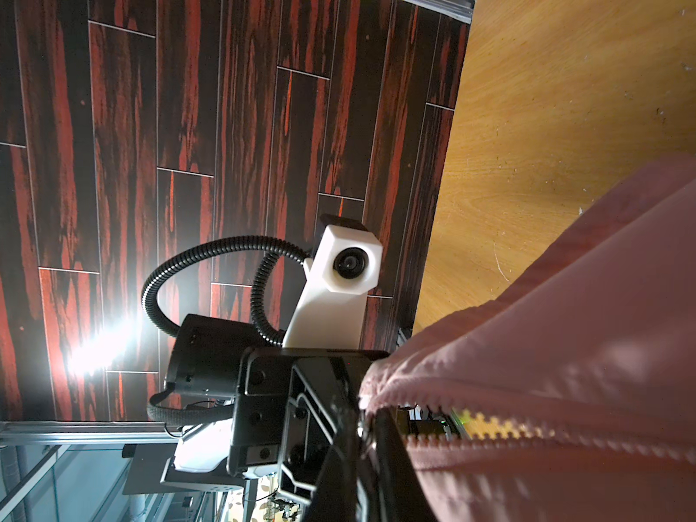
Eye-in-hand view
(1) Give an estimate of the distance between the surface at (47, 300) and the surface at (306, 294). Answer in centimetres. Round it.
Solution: 80
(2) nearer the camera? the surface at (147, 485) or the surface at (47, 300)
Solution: surface at (47, 300)
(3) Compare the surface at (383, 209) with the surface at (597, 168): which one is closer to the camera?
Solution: surface at (597, 168)
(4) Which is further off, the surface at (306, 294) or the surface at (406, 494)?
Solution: surface at (306, 294)
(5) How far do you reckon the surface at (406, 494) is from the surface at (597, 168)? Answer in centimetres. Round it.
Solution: 36
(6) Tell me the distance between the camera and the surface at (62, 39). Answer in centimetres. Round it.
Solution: 56
